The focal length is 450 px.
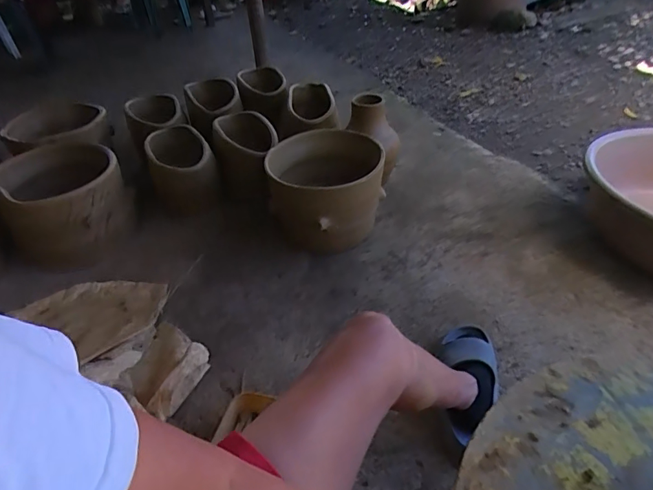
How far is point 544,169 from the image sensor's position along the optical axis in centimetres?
156.4

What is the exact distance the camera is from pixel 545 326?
97.3 centimetres

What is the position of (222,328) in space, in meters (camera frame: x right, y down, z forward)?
(-0.247, 0.198, 1.057)

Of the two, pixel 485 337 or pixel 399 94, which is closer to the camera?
pixel 485 337

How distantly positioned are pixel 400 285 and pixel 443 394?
1.532ft

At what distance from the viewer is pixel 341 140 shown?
1.242 metres

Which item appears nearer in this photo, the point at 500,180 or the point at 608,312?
the point at 608,312

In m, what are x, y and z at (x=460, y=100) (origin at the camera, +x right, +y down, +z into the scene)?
(0.627, -0.675, 2.087)

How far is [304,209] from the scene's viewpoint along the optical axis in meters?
1.128

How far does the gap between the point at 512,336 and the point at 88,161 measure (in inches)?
47.78

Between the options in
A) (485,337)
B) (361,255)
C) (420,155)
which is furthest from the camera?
(420,155)

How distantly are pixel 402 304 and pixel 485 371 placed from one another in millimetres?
289

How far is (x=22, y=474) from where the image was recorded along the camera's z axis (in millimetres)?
179

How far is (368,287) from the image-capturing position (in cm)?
110.1

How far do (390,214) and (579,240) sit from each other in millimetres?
519

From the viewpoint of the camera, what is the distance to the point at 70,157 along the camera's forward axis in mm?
1281

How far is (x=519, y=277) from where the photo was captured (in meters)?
1.108

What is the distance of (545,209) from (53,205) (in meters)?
1.351

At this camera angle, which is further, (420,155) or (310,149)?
(420,155)

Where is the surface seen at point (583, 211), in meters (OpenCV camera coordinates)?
(0.770, -0.102, 1.338)

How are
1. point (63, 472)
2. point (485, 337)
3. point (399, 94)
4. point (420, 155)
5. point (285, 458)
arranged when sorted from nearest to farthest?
point (63, 472)
point (285, 458)
point (485, 337)
point (420, 155)
point (399, 94)

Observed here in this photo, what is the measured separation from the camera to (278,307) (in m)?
1.044

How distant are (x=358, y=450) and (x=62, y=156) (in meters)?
1.210
